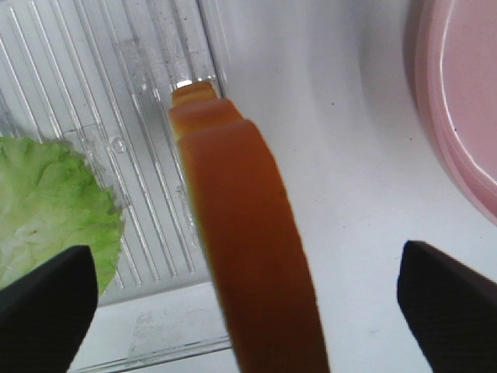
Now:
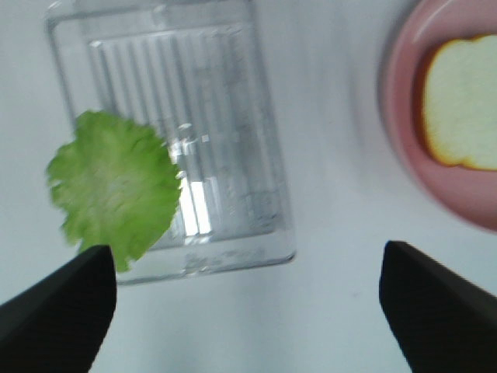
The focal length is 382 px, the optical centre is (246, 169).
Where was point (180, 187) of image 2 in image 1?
[121, 220]
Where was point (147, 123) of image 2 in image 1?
[59, 135]
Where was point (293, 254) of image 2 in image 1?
hidden
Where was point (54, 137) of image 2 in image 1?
out of view
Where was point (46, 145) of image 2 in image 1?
out of view
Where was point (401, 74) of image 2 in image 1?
[435, 19]
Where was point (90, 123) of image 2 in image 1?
out of view
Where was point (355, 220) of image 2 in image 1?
[372, 236]
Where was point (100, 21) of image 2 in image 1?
out of view
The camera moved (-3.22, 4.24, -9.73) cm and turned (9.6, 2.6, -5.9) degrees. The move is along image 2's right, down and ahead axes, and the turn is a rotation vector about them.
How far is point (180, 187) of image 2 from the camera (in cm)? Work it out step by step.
Match in image 1: (121, 220)
Lens distortion: small
Corrected for the turn = (121, 220) rotated by (-9.6, -2.6, 5.9) degrees = (88, 274)
Shift in x = 88 - 180 = -92 px
Pixels from centre = 88 - 246 = -158 px
Depth = (focal length * move right - pixels from centre * move ahead) / shift = (382 * (-3.22) - (-158) * (-9.73)) / (-92) = (-1230.04 - 1537.34) / (-92) = -2767.38 / (-92) = 30.1 cm
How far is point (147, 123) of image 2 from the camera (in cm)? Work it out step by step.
Match in image 1: (59, 135)
Lens distortion: small
Corrected for the turn = (59, 135) rotated by (-9.6, -2.6, 5.9) degrees = (39, 179)
Shift in x = 39 - 147 = -108 px
Pixels from centre = 39 - 246 = -207 px
Depth = (focal length * move right - pixels from centre * move ahead) / shift = (382 * (-3.22) - (-207) * (-9.73)) / (-108) = (-1230.04 - 2014.11) / (-108) = -3244.15 / (-108) = 30.0 cm
